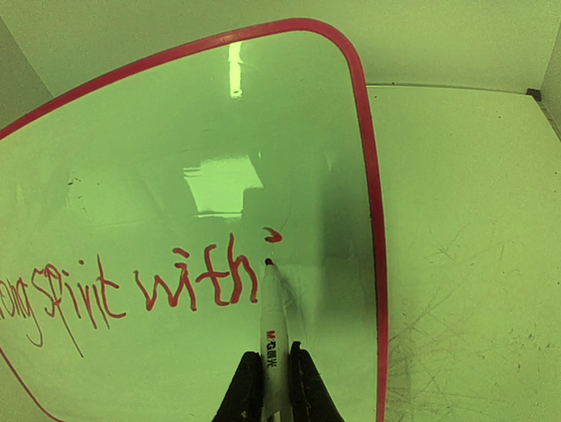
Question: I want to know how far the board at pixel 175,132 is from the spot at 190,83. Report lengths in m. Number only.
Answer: 0.023

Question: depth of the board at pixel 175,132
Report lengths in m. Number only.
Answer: 0.129

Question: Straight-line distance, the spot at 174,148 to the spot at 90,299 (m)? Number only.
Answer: 0.115

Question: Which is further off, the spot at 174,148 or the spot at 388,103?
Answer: spot at 388,103

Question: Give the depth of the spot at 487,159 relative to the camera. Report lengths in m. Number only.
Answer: 0.334

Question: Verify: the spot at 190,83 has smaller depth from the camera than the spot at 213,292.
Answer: Yes.

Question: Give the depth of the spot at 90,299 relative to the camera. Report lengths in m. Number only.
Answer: 0.162

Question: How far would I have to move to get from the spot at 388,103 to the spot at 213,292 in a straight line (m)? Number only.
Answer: 0.418

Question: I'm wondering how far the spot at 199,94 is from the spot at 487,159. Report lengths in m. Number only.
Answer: 0.383

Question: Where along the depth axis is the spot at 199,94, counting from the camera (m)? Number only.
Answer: 0.124

